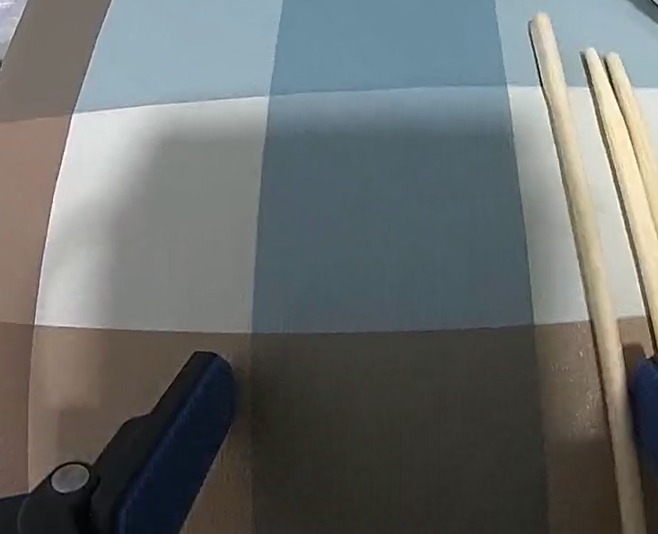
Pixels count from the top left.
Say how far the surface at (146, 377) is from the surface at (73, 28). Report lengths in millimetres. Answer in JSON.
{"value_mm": 123}

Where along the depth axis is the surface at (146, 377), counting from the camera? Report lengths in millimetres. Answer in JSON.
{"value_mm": 128}

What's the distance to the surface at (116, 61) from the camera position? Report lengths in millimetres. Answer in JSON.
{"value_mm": 158}

